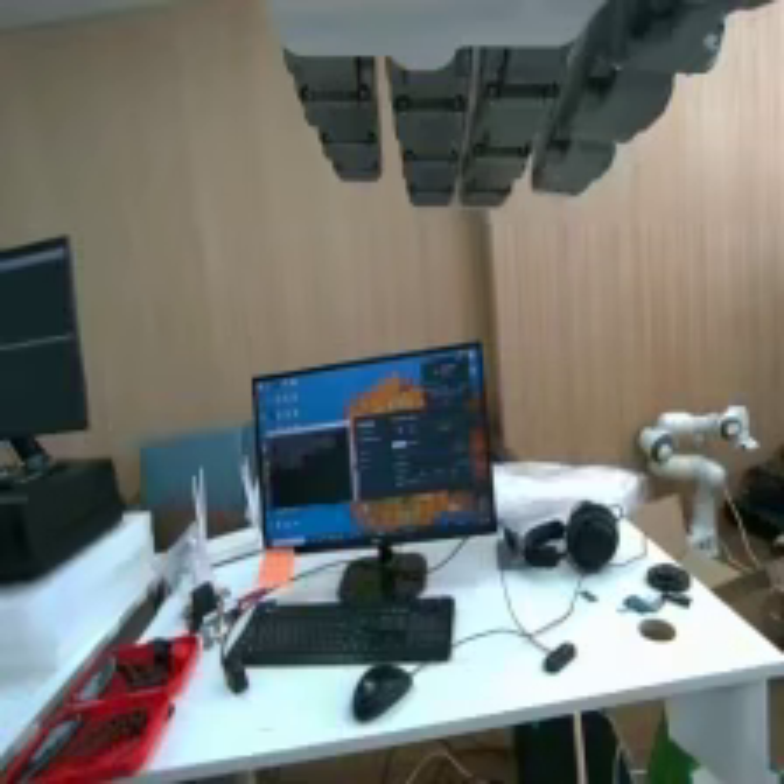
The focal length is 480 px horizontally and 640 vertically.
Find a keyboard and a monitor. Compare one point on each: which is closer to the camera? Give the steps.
Keyboard: at (421, 631), depth ≈ 91.4 cm
Monitor: at (383, 453), depth ≈ 109.8 cm
Depths: 91.4 < 109.8
Answer: keyboard
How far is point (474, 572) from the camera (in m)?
1.110
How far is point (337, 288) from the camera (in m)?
2.678
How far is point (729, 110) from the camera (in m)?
2.497
